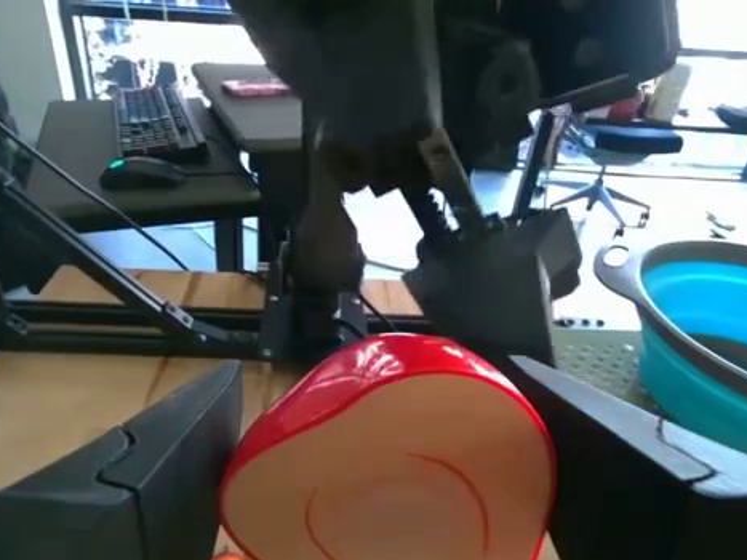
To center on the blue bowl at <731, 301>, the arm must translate right.
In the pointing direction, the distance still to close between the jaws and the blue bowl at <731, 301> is 278 mm.
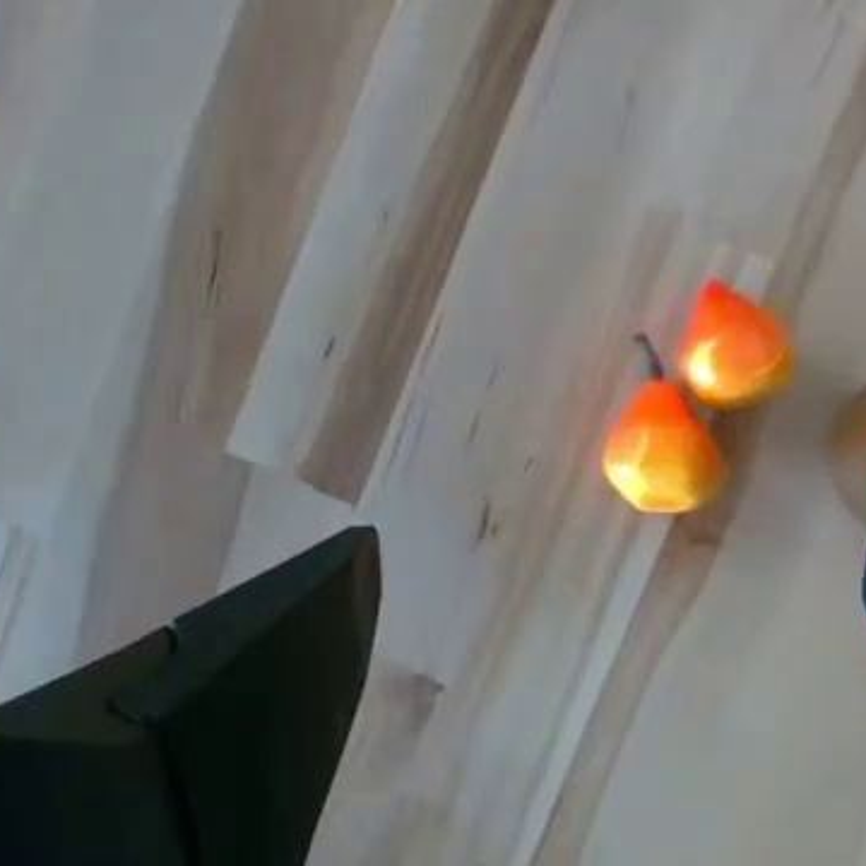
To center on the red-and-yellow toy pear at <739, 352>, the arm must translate right.
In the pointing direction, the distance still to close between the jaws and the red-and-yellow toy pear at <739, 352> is 96 mm.
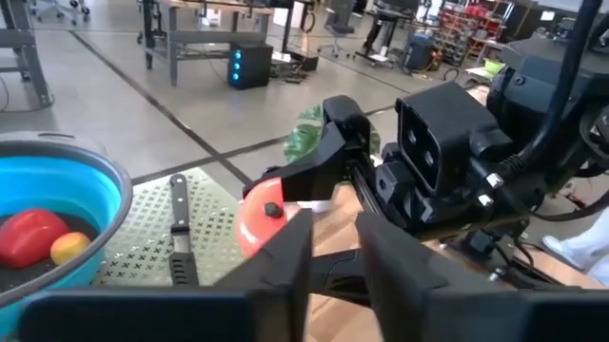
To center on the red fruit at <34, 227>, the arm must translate left.
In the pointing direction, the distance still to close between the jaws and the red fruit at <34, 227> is 154 mm.
